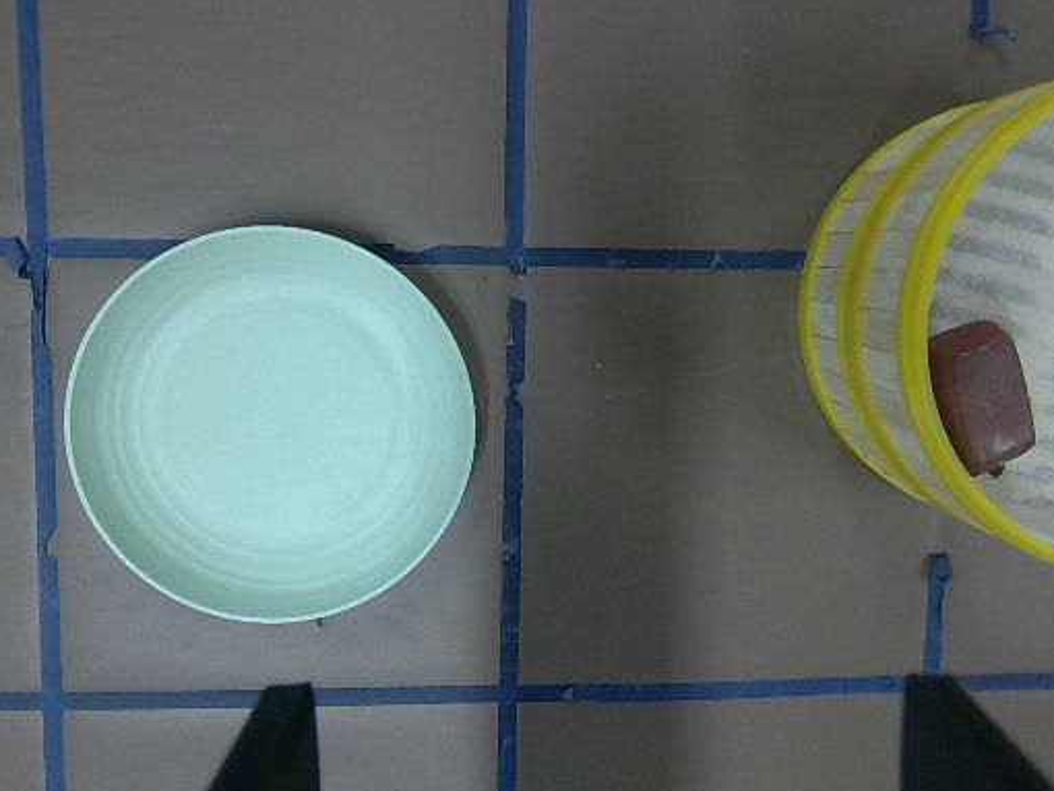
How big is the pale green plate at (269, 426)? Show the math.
True span ≈ 20.0 cm
Edge pixels: (125, 281), (411, 567)
Span in the image = √((411 − 125)² + (567 − 281)²) = 404 px
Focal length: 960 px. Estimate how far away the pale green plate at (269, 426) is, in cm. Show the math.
Distance = focal length × true span ÷ span in the image = 960 × 20.0 ÷ 404 = 47.5 cm
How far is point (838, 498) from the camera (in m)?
0.535
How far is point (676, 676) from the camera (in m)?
0.538
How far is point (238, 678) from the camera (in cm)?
51.8
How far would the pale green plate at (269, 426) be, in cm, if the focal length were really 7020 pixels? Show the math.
Distance = focal length × true span ÷ span in the image = 7020 × 20.0 ÷ 404 = 347.5 cm
